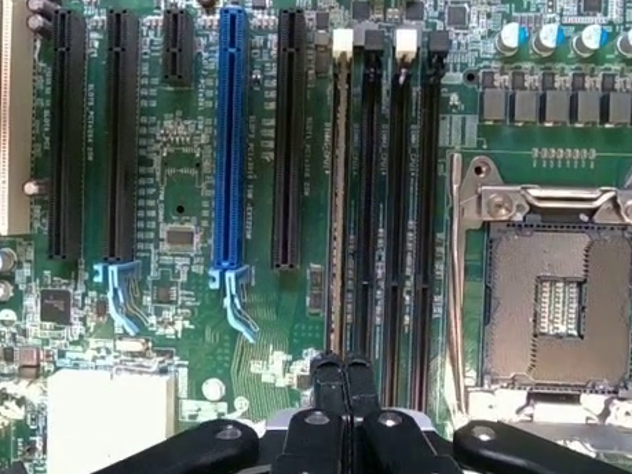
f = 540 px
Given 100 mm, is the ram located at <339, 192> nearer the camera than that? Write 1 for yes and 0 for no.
0

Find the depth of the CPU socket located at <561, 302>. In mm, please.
From the lens, the CPU socket located at <561, 302> is about 190 mm away.

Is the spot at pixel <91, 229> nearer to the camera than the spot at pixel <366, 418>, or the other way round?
In the depth comparison of the spot at pixel <366, 418> and the spot at pixel <91, 229>, the closer one is the spot at pixel <366, 418>.

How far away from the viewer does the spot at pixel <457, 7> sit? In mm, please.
The spot at pixel <457, 7> has a depth from the camera of 189 mm.

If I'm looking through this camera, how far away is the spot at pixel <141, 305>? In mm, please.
The spot at pixel <141, 305> is at a depth of 199 mm.

